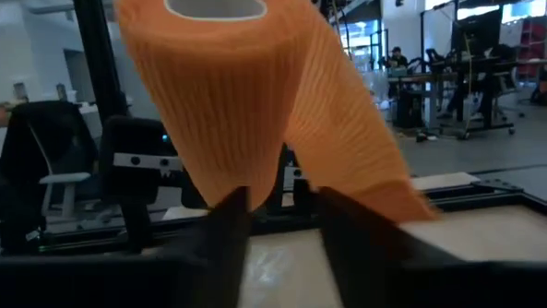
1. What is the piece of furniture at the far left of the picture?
It is a dark office chair with a light-coloured armrest.
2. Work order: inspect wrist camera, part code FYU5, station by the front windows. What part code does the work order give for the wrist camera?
The part code given for the wrist camera is FYU5.
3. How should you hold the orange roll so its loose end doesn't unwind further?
Grip it gently, securing the loose flap
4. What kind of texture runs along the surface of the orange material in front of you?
Fine parallel ridges
5. fingertips—the white core near 215,2 distance in centimetres? Leave out the unit.
6.8
